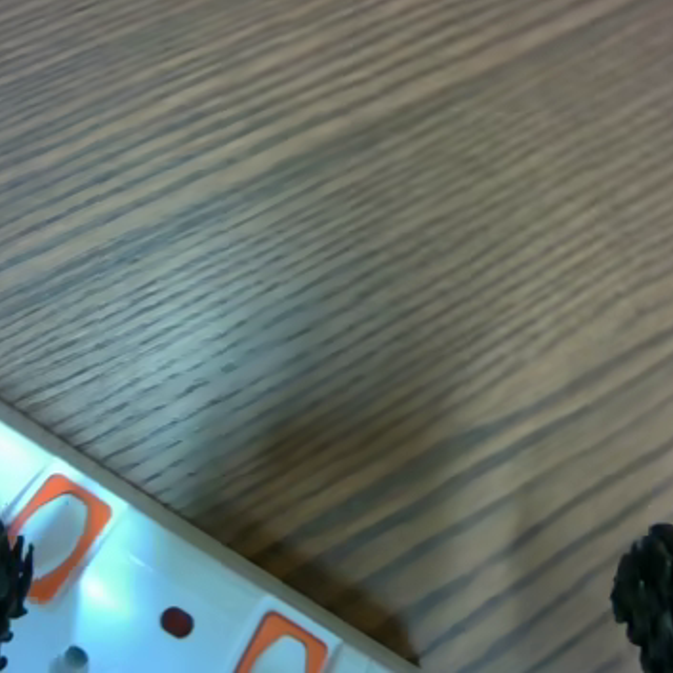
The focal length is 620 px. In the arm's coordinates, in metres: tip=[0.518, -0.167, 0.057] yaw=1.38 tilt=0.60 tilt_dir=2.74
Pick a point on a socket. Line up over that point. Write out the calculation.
Socket: pixel (142, 582)
Going straight down, the gripper lands at: (304, 505)
Error right in the image ≈ -0.034 m
Error up in the image ≈ -0.013 m
Image right, in the arm's axes = (cos(yaw), sin(yaw)) = (cos(1.38), sin(1.38)) = (0.190, 0.982)
Image up, in the arm's axes = (-sin(yaw), cos(yaw)) = (-0.982, 0.190)
Move = error right × image right + error up × image up = -0.034 × (0.190, 0.982) + (-0.013) × (-0.982, 0.190) = (0.006, -0.036) m
Goal = tip + move = (0.518, -0.167) + (0.006, -0.036) = (0.524, -0.203) m
Length of the move = √(0.006² + (-0.036)²) = 0.036 m
Lined up before moving (within 0.02 m)? 0.036 ≥ 0.02, so no
